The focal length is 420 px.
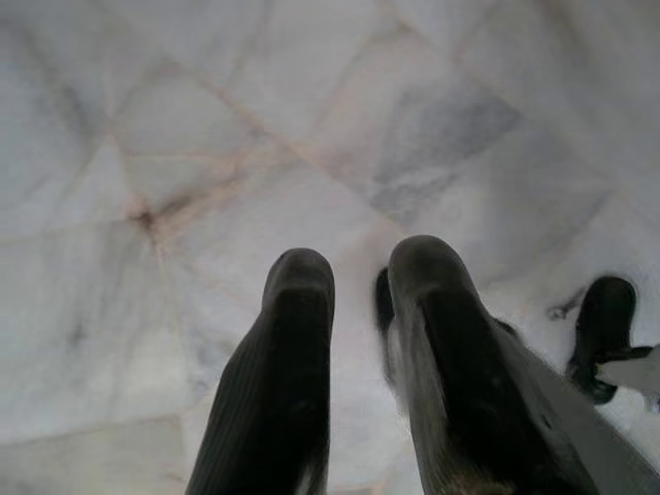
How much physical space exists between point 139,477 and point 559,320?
2.353ft

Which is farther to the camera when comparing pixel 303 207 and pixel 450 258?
pixel 303 207

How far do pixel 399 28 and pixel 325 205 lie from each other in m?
0.29

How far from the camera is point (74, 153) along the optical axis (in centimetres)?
64.6

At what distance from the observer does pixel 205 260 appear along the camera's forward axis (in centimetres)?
64.9

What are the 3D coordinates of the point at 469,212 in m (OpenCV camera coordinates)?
(0.208, -0.051, 0.639)

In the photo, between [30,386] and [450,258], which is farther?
[30,386]

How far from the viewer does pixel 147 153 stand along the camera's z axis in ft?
2.11

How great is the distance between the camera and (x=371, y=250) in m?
0.64

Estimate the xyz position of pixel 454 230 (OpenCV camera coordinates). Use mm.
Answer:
(185, -24, 641)

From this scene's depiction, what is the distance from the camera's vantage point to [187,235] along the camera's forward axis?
64.8 centimetres

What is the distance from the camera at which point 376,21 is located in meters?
0.63

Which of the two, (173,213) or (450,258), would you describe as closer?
(450,258)

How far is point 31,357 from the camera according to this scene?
0.67 meters

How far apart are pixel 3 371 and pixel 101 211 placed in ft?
1.01

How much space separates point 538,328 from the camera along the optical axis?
64.7cm

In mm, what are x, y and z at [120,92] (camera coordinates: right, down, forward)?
(-329, -237, 641)

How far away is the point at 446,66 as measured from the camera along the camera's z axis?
24.76 inches

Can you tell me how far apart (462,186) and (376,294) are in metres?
0.21

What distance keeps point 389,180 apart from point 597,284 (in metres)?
0.35

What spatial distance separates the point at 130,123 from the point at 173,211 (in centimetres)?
15.2
